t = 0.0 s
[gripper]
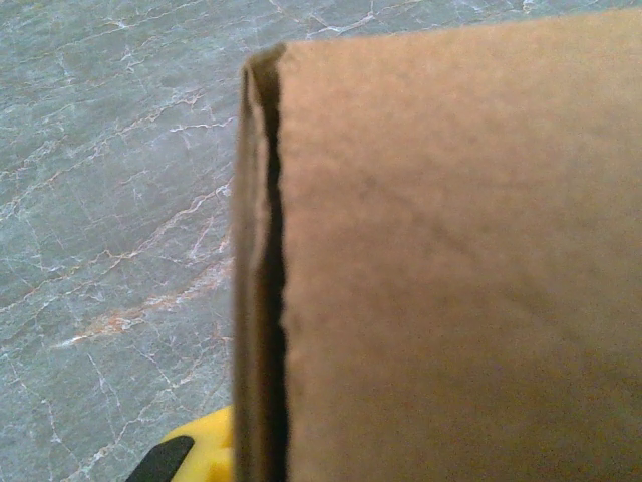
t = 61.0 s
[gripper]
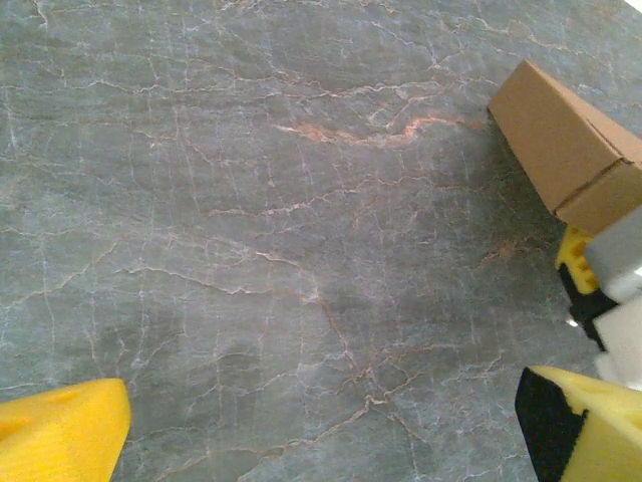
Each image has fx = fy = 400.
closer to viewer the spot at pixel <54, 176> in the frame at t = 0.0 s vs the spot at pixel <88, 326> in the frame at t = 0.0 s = The spot at pixel <88, 326> in the frame at t = 0.0 s
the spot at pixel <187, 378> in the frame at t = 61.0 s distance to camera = 19.0 cm
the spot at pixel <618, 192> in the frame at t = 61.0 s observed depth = 19.7 cm
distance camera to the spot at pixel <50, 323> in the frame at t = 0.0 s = 17.3 cm
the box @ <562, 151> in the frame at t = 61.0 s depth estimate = 22.6 cm
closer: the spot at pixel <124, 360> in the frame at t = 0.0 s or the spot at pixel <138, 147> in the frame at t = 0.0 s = The spot at pixel <124, 360> in the frame at t = 0.0 s
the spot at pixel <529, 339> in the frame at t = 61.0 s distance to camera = 27.9 cm
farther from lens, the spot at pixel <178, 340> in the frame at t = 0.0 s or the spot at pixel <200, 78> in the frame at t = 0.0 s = The spot at pixel <200, 78> in the frame at t = 0.0 s
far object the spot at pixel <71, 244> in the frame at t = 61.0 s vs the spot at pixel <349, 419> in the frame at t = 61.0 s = The spot at pixel <349, 419> in the frame at t = 61.0 s
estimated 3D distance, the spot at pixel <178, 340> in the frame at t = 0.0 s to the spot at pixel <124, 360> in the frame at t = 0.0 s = 2.3 cm
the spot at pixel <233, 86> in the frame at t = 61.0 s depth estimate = 23.2 cm
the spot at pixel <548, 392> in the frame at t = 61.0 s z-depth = 8.3 cm
